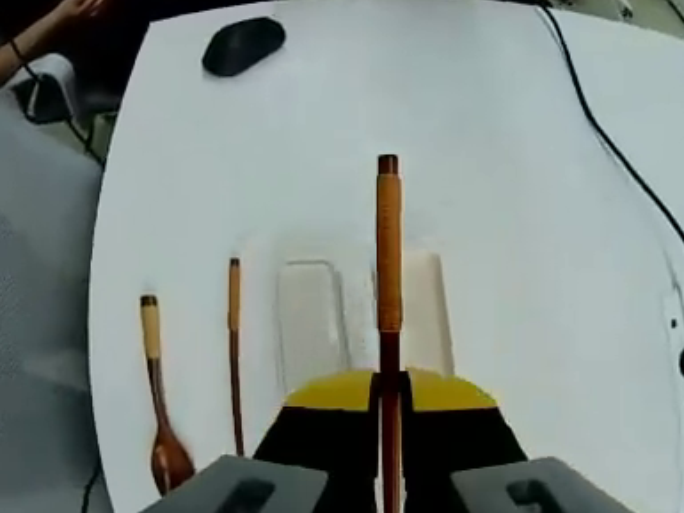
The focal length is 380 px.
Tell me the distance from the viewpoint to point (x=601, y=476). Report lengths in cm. roughly 24.7 centimetres
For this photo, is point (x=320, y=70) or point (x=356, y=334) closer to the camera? point (x=356, y=334)
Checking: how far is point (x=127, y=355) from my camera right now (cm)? roughly 28.5 centimetres
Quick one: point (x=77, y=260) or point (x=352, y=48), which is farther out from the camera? point (x=352, y=48)
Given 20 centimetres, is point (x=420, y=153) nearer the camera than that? nope
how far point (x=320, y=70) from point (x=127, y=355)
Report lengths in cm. roughly 34.5 centimetres
